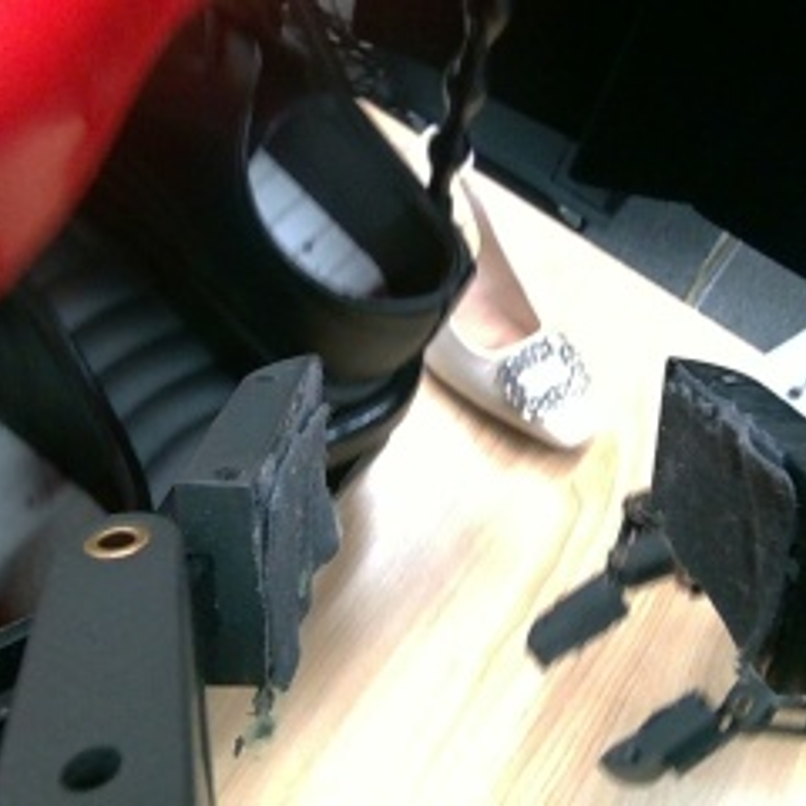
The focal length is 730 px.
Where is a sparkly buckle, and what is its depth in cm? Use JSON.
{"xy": [542, 374], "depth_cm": 42.9}
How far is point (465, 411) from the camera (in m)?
0.452
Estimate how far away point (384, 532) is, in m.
0.398
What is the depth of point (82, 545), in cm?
7.0
